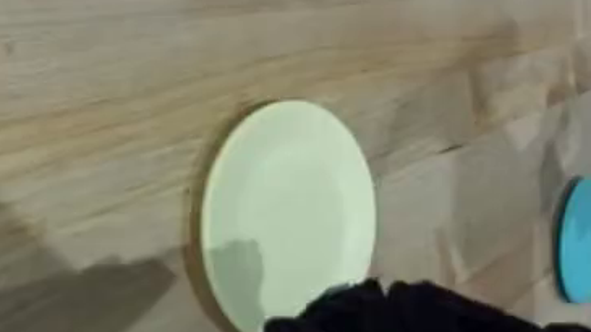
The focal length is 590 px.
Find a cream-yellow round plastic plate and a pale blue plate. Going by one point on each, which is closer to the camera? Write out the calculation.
Cream-yellow round plastic plate: at (289, 211), depth ≈ 27.8 cm
Pale blue plate: at (583, 225), depth ≈ 53.1 cm
Comparison: 27.8 < 53.1
Closer: cream-yellow round plastic plate
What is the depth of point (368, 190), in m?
0.310
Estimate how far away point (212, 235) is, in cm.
24.7
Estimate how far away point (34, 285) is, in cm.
20.1
